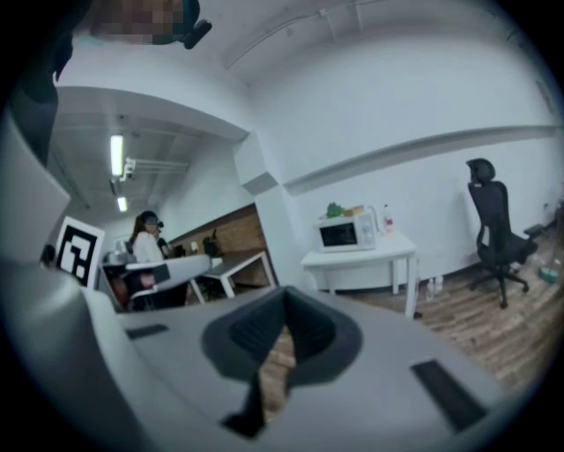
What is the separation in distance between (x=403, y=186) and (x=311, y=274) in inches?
51.64

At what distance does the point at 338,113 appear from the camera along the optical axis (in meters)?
1.24

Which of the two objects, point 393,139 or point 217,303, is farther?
point 393,139

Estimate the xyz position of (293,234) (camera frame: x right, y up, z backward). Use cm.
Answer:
(11.1, -13.6, -165.1)

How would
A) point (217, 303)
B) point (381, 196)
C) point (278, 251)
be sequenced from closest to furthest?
point (217, 303)
point (381, 196)
point (278, 251)

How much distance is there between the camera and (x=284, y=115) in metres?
1.53

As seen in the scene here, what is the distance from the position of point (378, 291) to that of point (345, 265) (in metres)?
0.89

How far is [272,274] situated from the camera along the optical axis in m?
2.02

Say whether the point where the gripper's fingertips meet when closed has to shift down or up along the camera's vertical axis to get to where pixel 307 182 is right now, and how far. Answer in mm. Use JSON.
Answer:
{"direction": "up", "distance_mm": 572}

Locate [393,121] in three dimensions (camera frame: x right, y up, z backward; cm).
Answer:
(117.7, 110.8, -99.0)

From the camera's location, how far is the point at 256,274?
2171mm

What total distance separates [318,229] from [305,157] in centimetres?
92.1

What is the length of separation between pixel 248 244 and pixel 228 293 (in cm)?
89.7

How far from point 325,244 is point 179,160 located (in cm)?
359.9

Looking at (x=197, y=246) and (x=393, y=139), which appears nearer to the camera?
(x=393, y=139)

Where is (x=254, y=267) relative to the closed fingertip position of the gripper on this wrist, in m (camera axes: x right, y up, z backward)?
(-0.515, -0.686, -2.066)

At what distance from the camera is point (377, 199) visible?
126.4 centimetres

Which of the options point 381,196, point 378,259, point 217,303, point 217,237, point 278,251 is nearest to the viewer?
point 217,303

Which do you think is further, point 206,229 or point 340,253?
point 206,229

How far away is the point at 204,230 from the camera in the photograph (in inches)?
102.26

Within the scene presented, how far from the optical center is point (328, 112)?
129.2 centimetres

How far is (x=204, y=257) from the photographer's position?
0.16m

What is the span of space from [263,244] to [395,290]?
1872 millimetres

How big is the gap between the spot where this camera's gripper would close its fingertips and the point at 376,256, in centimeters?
109.3

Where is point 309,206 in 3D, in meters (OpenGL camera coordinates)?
(0.312, 0.219, -1.655)

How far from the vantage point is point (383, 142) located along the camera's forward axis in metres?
1.10

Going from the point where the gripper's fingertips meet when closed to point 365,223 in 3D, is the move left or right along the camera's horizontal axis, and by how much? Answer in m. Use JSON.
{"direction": "right", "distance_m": 0.631}
